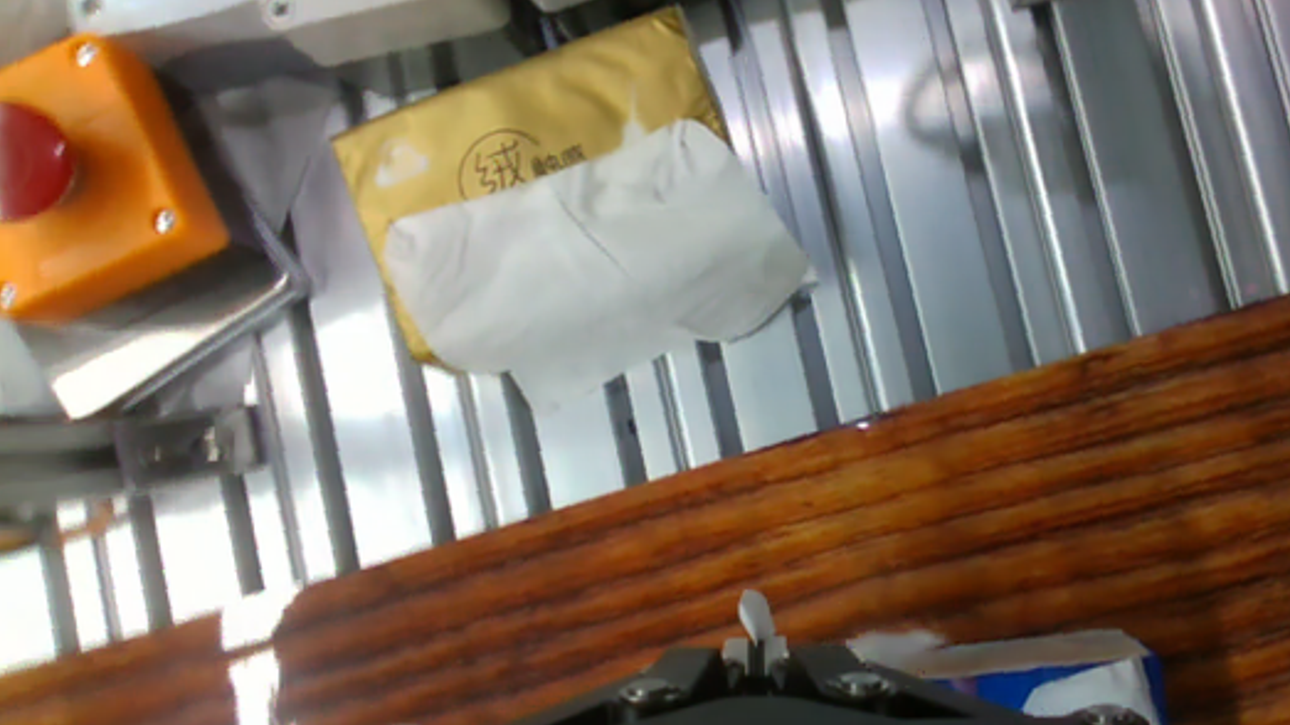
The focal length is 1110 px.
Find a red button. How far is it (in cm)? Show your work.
Pixel: (20, 163)
Edges: (27, 107), (27, 218)
Span in pixels = 218 − 107 = 111 px
True span ≈ 3.5 cm
Distance from the camera = focal length × true span / span in pixels = 1110 × 3.5 / 111 = 35.0 cm
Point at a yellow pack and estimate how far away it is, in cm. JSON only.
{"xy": [511, 129], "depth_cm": 39.0}
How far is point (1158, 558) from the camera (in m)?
0.42
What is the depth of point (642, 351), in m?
0.43
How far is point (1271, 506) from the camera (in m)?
0.42
